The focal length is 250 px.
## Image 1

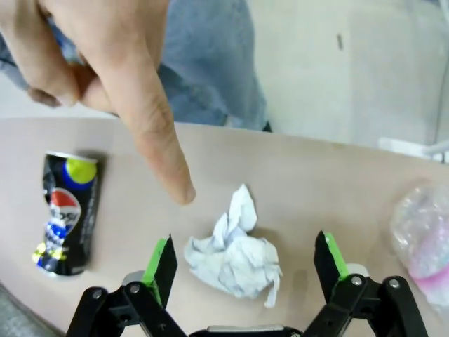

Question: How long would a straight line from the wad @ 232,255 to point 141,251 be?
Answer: 89 millimeters

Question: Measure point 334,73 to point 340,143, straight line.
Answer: 1027 millimeters

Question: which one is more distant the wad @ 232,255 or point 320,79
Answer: point 320,79

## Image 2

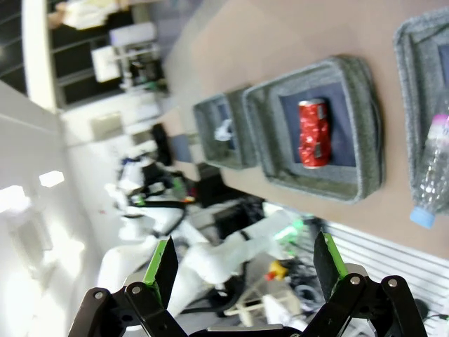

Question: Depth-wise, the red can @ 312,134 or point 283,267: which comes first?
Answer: the red can @ 312,134

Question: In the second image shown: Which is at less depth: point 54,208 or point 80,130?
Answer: point 54,208

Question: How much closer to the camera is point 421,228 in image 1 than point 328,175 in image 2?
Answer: 359 millimeters

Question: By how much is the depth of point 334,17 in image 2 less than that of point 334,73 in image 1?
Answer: 660 millimeters

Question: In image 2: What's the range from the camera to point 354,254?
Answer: 679 millimeters

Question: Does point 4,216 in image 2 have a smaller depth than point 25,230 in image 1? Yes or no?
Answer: no

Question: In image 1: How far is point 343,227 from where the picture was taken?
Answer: 165 millimeters

